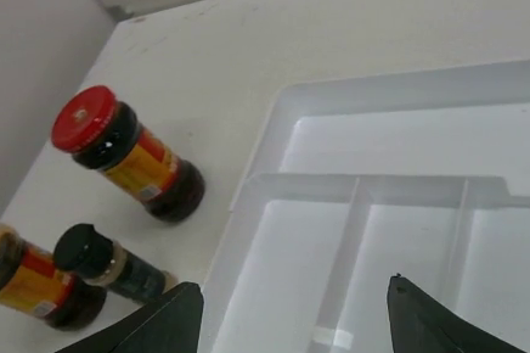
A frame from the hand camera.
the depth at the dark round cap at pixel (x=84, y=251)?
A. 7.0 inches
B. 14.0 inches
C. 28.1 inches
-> B.
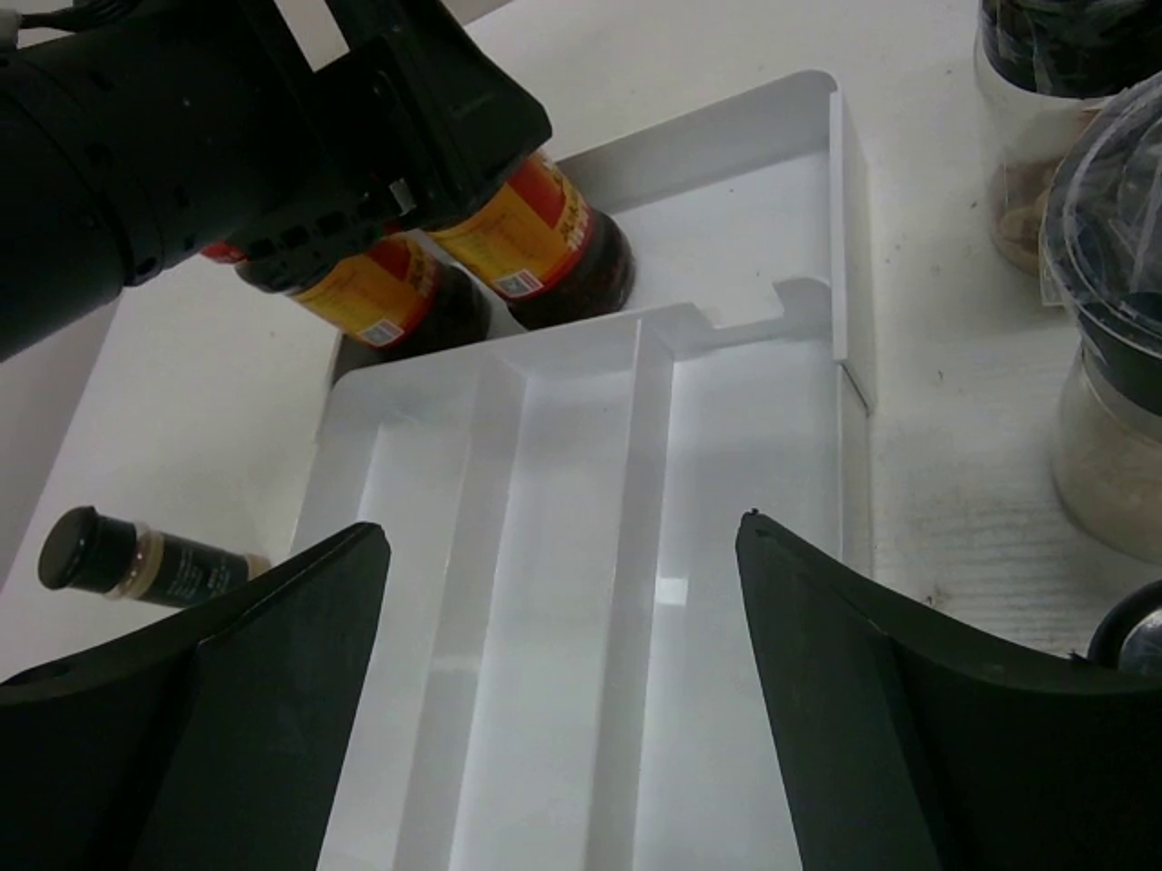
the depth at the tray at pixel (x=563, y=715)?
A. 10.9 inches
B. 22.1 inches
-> A.
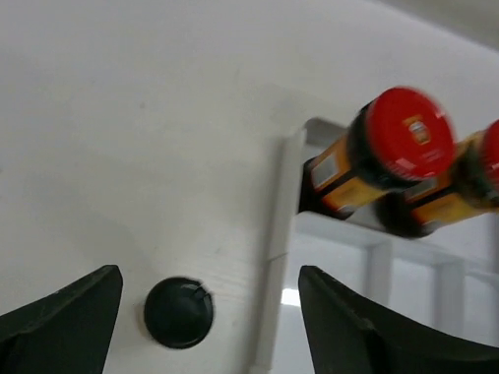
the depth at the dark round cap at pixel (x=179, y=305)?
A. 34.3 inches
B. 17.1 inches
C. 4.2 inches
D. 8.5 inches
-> D.
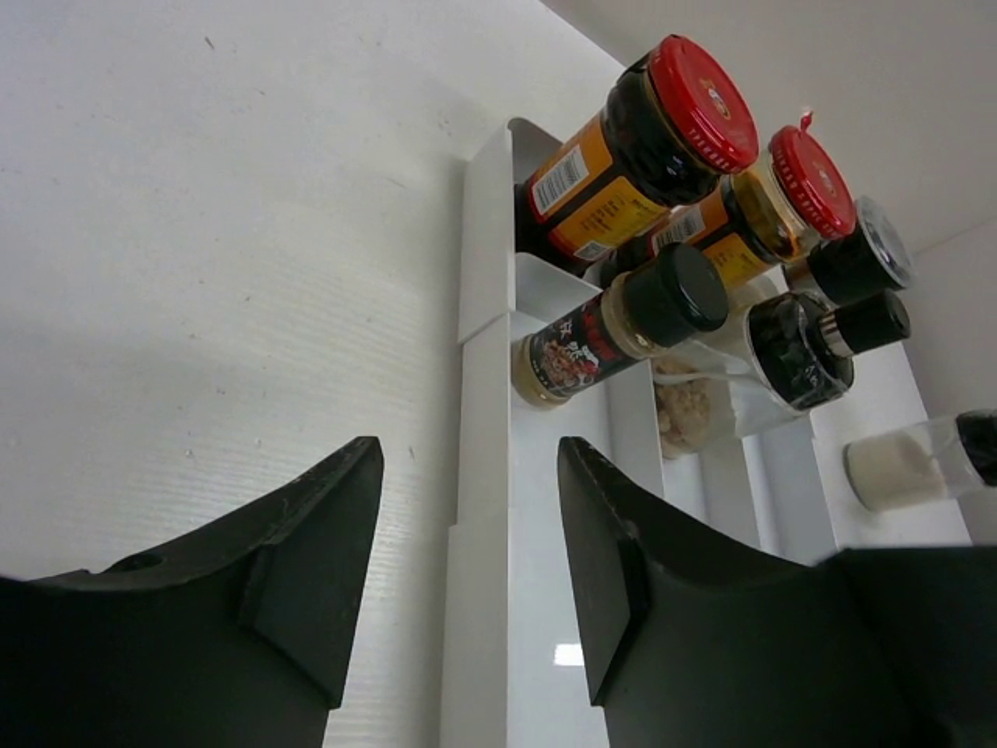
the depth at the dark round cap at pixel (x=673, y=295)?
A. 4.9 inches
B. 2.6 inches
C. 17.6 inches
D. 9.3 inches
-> D.
